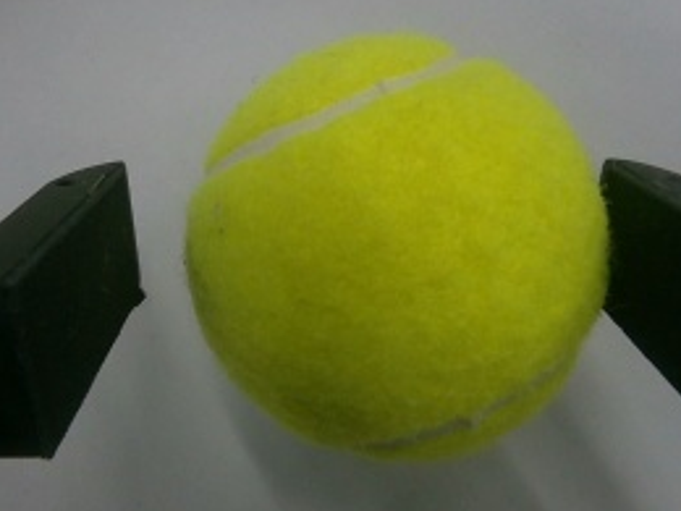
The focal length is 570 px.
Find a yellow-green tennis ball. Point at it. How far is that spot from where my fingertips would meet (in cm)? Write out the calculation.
Where the fingertips would meet: pixel (366, 237), depth ≈ 11.2 cm
Yellow-green tennis ball: pixel (396, 221), depth ≈ 7.0 cm
Forward = object depth - fingertip depth = 7.0 - 11.2 = -4.2 cm
Right of the fingertips ≈ 0.0 cm
Down from the fingertips ≈ -0.4 cm
Distance = sqrt(forward^2 + right^2 + down^2) = sqrt((-4.2)^2 + 0.0^2 + (-0.4)^2) = 4.2 cm
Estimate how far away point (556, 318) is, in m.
0.076
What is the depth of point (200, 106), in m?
0.144
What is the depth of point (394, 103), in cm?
7.6
